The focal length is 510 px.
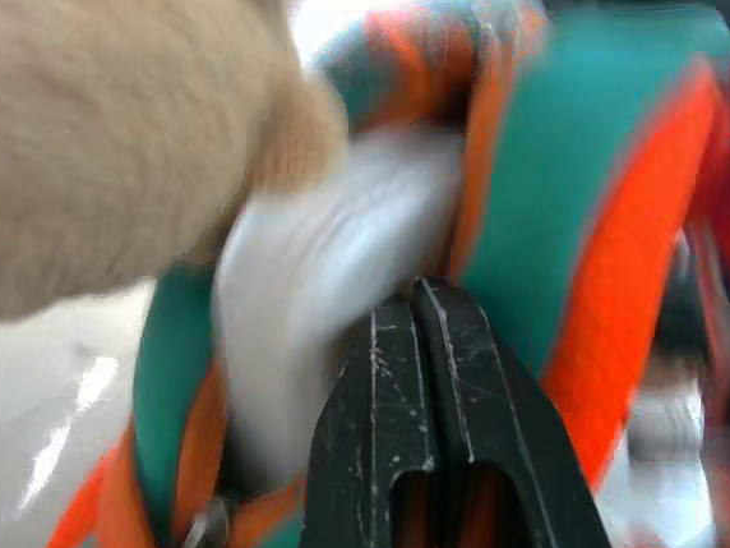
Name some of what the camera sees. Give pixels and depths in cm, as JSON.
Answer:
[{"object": "flat white plastic box", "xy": [329, 263], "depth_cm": 8.6}]

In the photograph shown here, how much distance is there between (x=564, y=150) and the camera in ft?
0.282

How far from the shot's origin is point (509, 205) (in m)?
0.088

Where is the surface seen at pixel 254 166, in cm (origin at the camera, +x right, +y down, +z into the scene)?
(-2.0, -1.9, 9.1)

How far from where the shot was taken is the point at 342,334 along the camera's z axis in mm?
89

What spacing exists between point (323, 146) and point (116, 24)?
3.8 centimetres

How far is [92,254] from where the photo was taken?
7.1cm

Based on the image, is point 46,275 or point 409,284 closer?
point 46,275

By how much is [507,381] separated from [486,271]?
2.6 cm

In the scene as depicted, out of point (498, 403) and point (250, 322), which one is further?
point (250, 322)

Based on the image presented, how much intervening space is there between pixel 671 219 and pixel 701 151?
0.017 m

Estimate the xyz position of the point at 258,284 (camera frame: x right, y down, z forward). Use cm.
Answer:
(-1.9, 0.2, 8.9)

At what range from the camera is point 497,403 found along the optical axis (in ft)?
0.209

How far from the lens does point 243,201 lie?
0.304 ft

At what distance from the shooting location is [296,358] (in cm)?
8.8

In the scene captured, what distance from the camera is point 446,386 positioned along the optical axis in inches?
2.59
